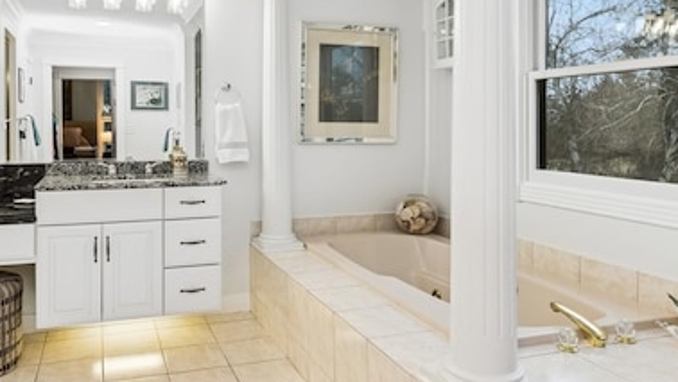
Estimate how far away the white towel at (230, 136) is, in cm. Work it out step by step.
Opposite edges: (229, 101), (233, 163)
Physical size ~ 37.1 cm
Size in pixels = sqrt((233 - 229)**2 + (163 - 101)**2) = 62 px
Focal length ~ 620 px
Distance from the camera = focal length * physical size / size in pixels = 620 * 37.1 / 62 = 371.0 cm
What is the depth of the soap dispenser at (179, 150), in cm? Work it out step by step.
Opposite edges: (176, 131), (180, 175)
Physical size ~ 26.3 cm
Size in pixels = sqrt((180 - 176)**2 + (175 - 131)**2) = 44 px
Distance from the camera = focal length * physical size / size in pixels = 620 * 26.3 / 44 = 370.6 cm
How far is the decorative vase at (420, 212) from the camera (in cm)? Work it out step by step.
Opposite edges: (394, 215), (440, 215)
Physical size ~ 28.9 cm
Size in pixels = 440 - 394 = 46 px
Distance from the camera = focal length * physical size / size in pixels = 620 * 28.9 / 46 = 389.5 cm
